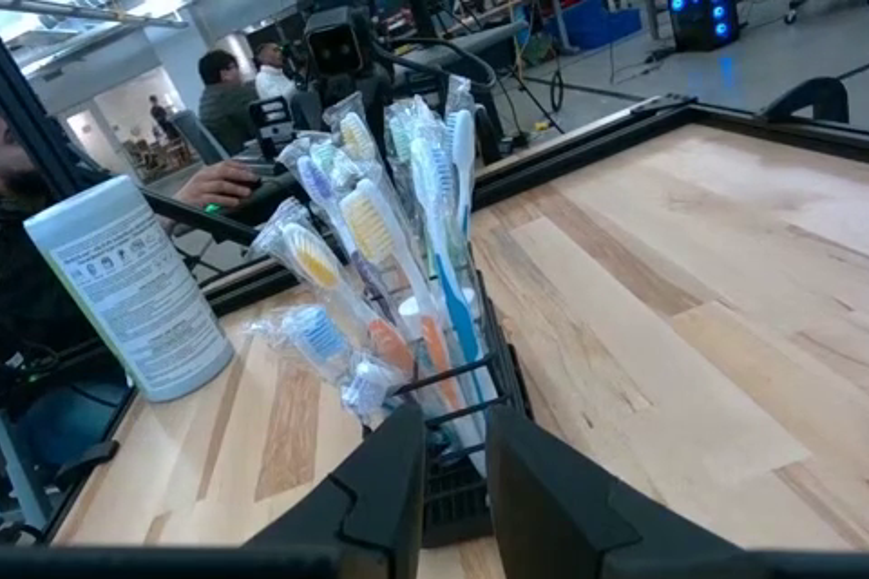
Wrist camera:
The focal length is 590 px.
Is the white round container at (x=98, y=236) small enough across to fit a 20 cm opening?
yes
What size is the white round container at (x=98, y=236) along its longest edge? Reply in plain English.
About 21.2 cm, I think.
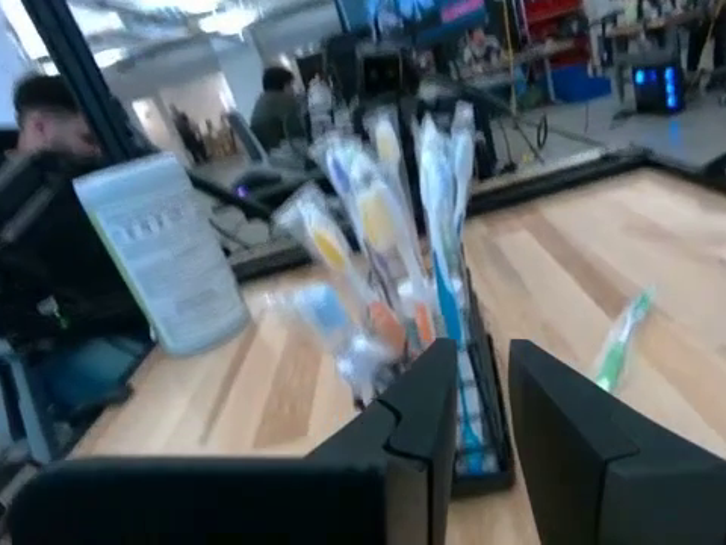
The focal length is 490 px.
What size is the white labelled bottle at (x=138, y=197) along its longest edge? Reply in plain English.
About 21.8 cm, I think.
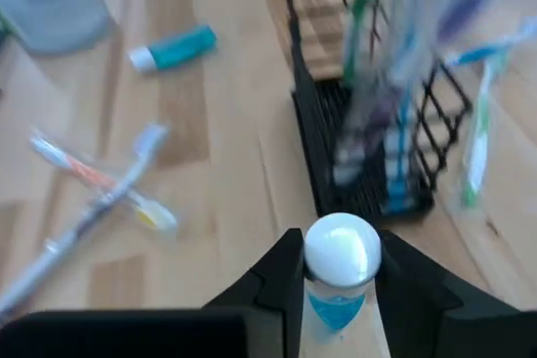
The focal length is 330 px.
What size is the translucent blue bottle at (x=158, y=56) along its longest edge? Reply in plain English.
About 9.0 cm, I think.
